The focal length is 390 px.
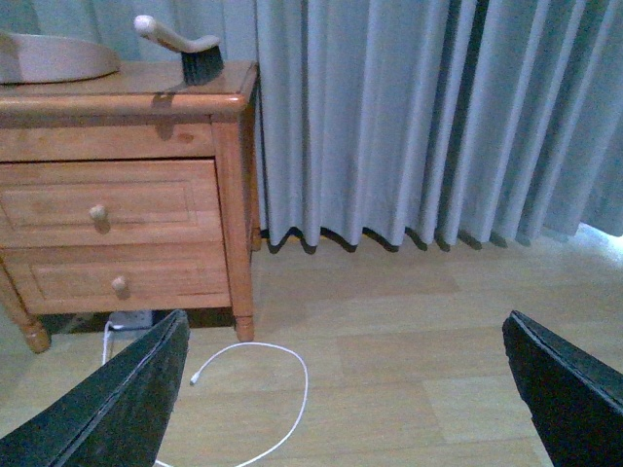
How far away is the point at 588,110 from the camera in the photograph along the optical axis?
92.4 centimetres

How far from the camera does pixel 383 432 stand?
0.664 meters

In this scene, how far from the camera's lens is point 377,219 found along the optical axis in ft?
3.562

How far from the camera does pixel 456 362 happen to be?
31.49 inches

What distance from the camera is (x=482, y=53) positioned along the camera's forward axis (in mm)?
839

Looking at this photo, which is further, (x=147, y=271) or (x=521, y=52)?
(x=521, y=52)

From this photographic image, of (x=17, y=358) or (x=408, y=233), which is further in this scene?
(x=408, y=233)

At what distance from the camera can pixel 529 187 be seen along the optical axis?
103.5cm

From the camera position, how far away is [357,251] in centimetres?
115.4

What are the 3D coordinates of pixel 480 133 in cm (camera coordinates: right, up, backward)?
(42.0, 26.0, -96.0)

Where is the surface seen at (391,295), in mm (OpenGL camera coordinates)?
(204, -145, -988)

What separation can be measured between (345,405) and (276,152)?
22.98 inches

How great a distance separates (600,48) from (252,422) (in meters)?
1.047

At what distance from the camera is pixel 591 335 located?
0.869m

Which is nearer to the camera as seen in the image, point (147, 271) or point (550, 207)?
point (147, 271)

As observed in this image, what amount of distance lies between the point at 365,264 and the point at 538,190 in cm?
49.8

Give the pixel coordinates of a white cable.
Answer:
(262, 343)

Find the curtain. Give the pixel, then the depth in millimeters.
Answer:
[418, 117], 906 millimeters

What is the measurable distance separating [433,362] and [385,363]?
0.099 m
